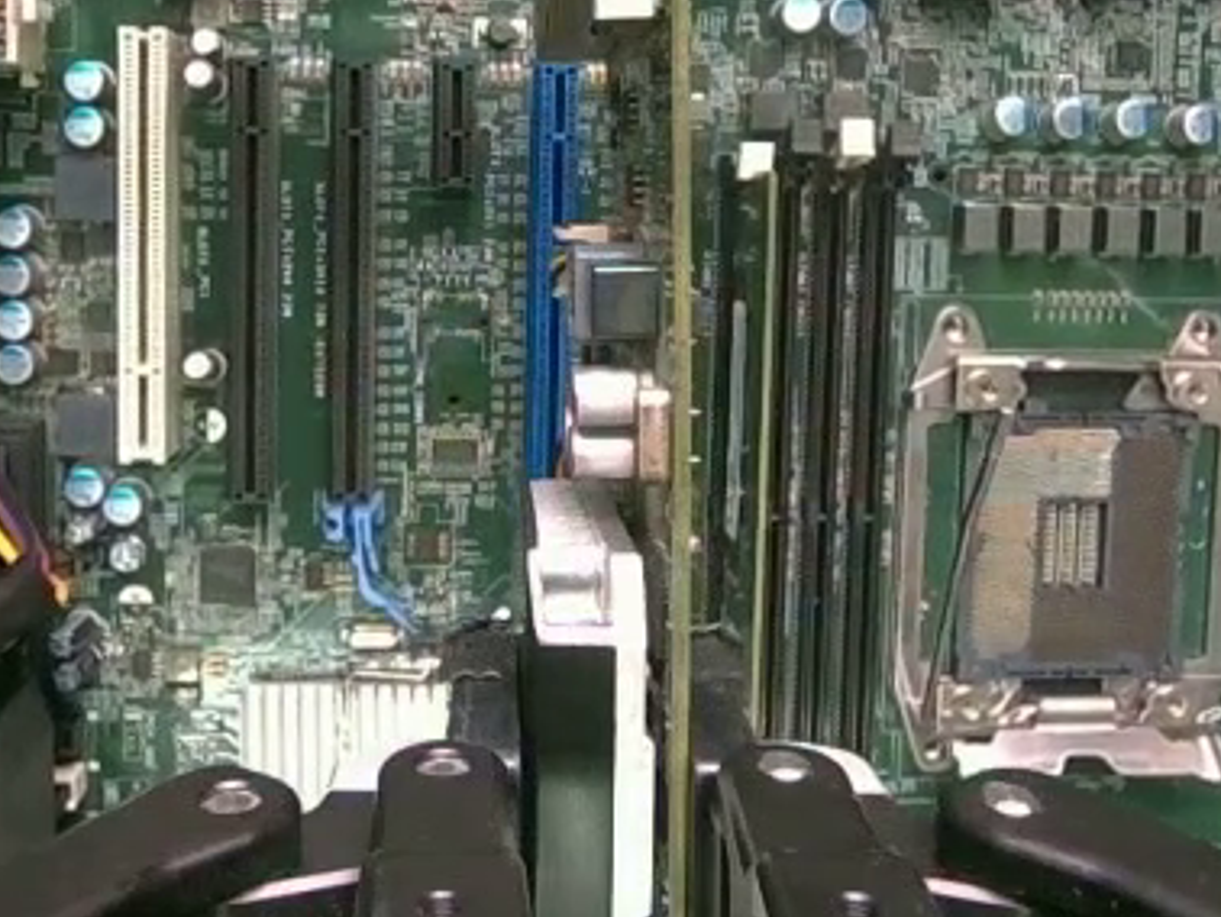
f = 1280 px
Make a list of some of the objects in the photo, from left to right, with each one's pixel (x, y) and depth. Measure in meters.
white expansion slot: [146, 166]; 0.251 m
black memory slot: [250, 82]; 0.254 m
black memory slot: [353, 85]; 0.257 m
blue expansion slot: [553, 88]; 0.256 m
black memory slot: [718, 527]; 0.271 m
black memory slot: [776, 605]; 0.273 m
black memory slot: [809, 401]; 0.271 m
black memory slot: [834, 305]; 0.268 m
black memory slot: [870, 379]; 0.271 m

